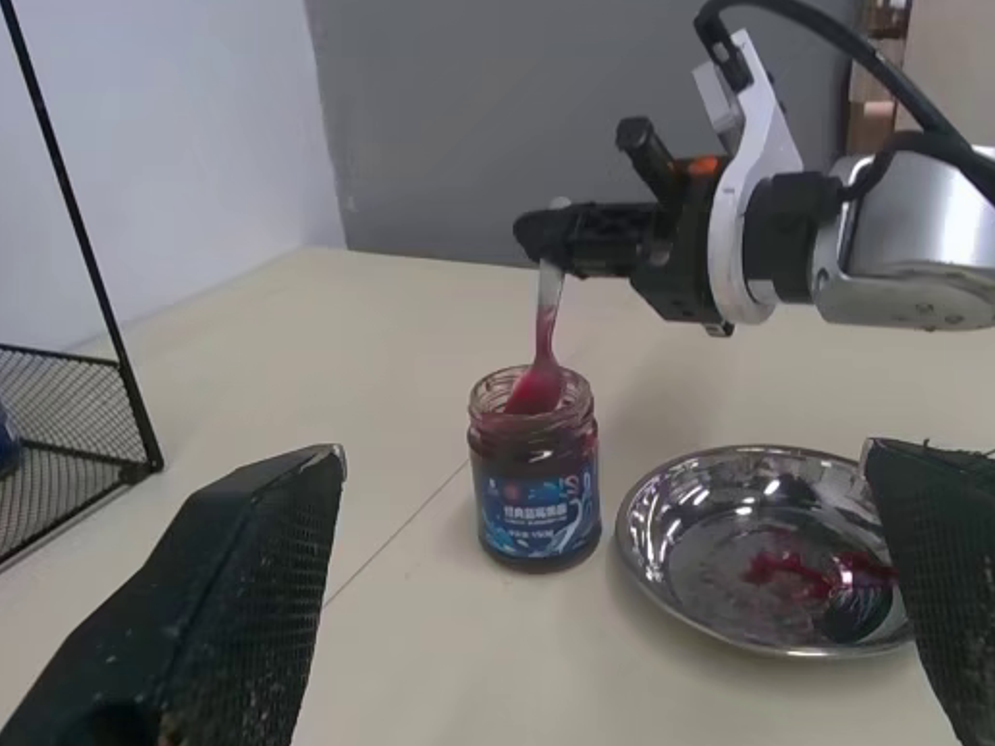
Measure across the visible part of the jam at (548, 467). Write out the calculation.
Actual span ≈ 5.3 cm
Edges: (472, 471), (595, 466)
Apparent span = √((595 − 472)² + (471 − 466)²) = 123 px
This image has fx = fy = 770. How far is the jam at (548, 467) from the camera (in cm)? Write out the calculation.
Distance = focal length × actual span ÷ apparent span = 770 × 5.3 ÷ 123 = 33.2 cm
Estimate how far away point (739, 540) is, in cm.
34.6
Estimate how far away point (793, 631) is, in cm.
29.7
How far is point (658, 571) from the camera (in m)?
0.33
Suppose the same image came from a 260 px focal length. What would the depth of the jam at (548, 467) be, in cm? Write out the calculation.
Distance = focal length × actual span ÷ apparent span = 260 × 5.3 ÷ 123 = 11.2 cm
